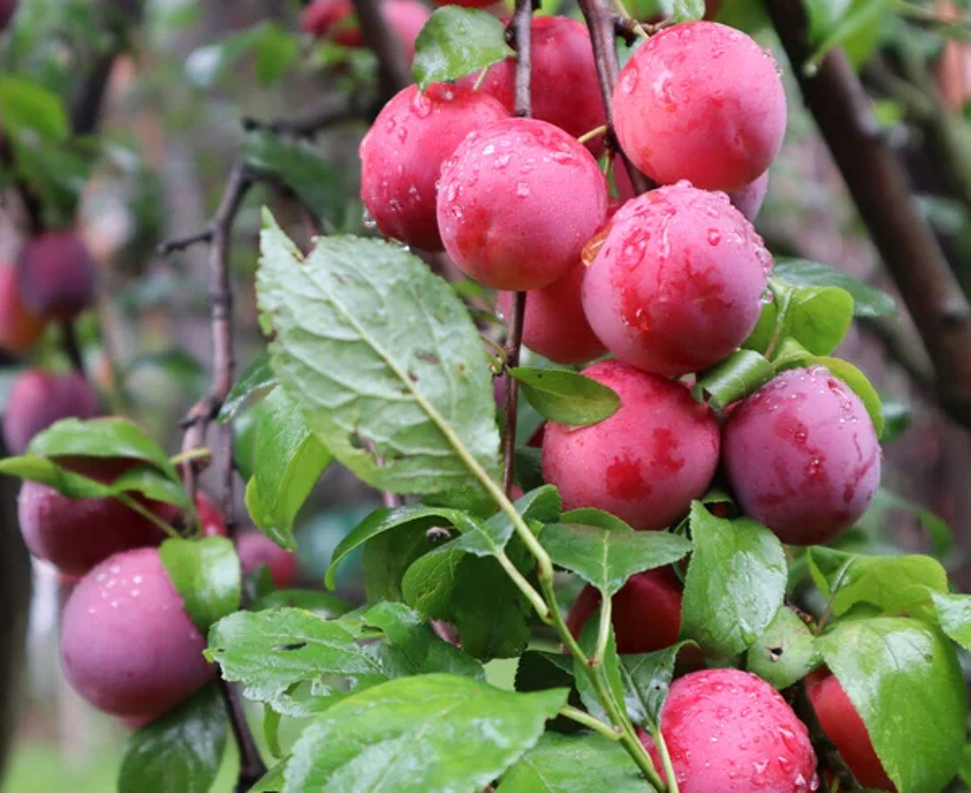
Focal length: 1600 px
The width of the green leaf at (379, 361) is four centimetres.
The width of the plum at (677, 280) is four centimetres.
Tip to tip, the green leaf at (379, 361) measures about seven centimetres.
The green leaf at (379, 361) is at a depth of thirty-two centimetres.
